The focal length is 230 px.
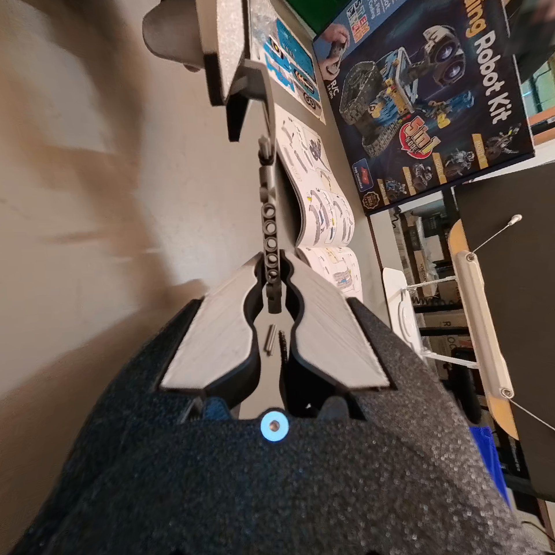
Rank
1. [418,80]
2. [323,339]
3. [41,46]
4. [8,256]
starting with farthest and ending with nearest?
[418,80]
[41,46]
[8,256]
[323,339]

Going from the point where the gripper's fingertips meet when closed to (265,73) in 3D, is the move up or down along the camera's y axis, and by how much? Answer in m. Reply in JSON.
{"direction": "up", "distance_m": 0.077}

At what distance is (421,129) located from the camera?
35.3 centimetres

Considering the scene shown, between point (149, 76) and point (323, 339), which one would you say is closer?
point (323, 339)

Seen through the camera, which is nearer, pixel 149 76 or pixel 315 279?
pixel 315 279

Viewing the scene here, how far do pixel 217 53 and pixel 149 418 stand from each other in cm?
12.6

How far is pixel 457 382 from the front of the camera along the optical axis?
2.071 meters

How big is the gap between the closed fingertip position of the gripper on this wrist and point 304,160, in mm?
194

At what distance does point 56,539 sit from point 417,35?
1.727 feet

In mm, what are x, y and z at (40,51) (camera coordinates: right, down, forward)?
(-122, -117, 120)

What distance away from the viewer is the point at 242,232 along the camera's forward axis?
0.202 metres

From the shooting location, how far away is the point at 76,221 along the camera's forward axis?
117 mm

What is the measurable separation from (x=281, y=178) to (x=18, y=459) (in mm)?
270

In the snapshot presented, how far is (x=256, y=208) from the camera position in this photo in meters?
0.222

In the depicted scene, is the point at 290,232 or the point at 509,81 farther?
the point at 509,81

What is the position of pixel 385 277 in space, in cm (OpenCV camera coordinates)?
(21.1, 0.0, 45.5)

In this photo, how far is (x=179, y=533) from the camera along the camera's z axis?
0.038 metres

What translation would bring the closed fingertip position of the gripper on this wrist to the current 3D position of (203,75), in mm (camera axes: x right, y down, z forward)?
(-64, -162, 52)

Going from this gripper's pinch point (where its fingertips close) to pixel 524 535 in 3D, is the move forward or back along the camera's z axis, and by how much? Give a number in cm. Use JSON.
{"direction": "back", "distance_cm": 11.2}

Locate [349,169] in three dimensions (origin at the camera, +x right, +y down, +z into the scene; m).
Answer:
(0.134, -0.202, 0.435)

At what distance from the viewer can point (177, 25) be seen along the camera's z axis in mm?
124

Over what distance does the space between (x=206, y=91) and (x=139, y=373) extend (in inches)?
9.21

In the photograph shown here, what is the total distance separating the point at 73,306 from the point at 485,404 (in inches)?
113.32

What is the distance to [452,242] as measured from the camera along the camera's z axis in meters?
0.375

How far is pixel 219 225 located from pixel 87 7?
148mm

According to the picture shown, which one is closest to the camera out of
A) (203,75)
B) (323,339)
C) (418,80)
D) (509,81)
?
(323,339)

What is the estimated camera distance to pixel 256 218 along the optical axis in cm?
21.8
